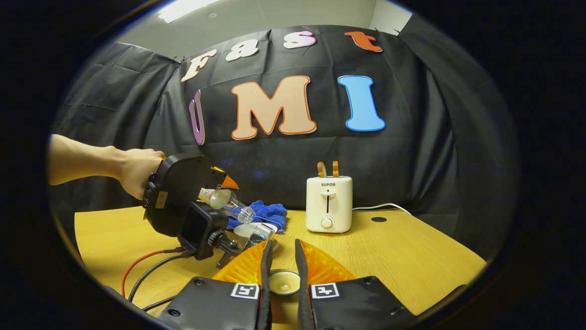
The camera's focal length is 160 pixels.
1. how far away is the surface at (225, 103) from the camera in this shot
around 69.5 cm
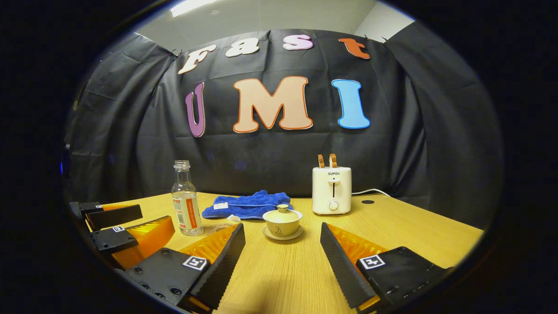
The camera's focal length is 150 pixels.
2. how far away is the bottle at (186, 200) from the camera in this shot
around 26.8 cm
